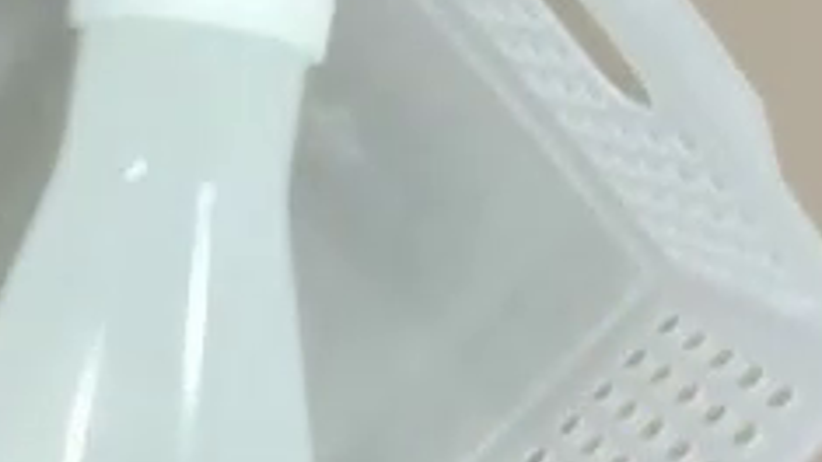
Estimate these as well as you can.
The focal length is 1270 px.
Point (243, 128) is 5.2 cm above the work surface.
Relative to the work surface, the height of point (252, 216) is 5.4 cm.
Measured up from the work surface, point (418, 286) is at 0.0 cm.
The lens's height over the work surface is 28.2 cm.
